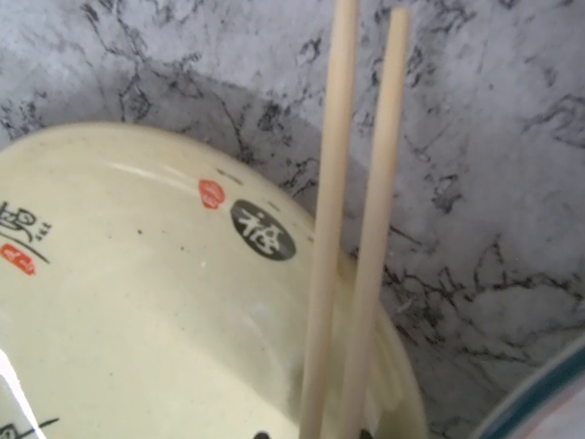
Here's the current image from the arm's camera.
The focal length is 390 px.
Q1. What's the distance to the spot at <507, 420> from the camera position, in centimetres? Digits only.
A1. 6.7

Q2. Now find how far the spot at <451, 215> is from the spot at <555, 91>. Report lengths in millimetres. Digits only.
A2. 30

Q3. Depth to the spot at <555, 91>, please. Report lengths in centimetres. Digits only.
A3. 7.5

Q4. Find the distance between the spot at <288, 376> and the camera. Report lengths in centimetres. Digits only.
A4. 10.1

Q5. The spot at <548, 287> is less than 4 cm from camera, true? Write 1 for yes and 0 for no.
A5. 0

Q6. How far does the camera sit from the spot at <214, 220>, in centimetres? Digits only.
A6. 9.2

